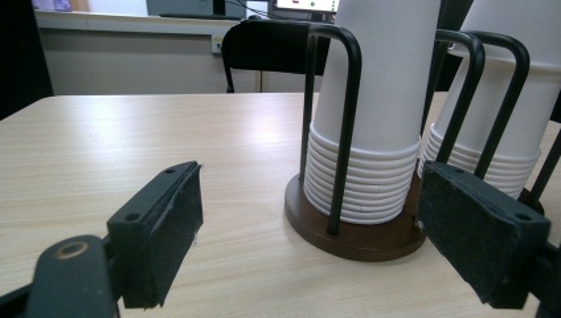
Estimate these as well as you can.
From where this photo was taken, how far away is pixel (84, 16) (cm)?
124.1 centimetres

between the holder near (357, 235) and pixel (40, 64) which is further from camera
pixel (40, 64)

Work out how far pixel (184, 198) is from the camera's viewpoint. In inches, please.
3.3 inches

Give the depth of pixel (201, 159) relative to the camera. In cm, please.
28.9 centimetres

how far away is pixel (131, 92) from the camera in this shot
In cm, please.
143.5 centimetres

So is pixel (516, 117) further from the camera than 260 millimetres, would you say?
no

